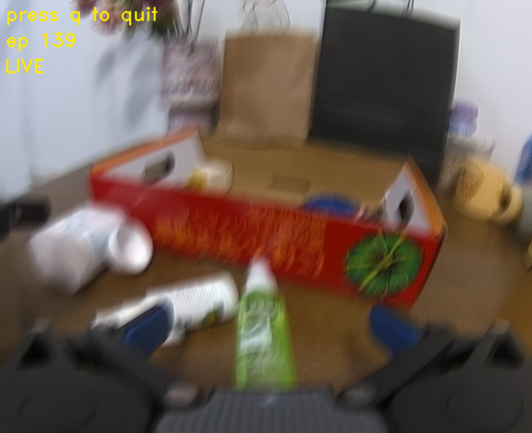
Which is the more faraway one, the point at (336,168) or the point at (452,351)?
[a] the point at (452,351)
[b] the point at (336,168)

[b]

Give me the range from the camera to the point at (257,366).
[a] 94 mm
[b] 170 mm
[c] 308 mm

[a]

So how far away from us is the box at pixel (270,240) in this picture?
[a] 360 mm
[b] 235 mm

[b]

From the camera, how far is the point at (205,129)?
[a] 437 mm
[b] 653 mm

[b]

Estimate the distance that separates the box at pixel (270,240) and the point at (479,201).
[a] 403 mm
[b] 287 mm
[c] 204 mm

[a]

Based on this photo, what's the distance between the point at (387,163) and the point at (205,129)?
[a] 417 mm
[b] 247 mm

[a]

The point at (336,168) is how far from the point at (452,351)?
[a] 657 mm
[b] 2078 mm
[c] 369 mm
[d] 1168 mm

[c]

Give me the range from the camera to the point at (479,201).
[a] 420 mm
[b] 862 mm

[a]

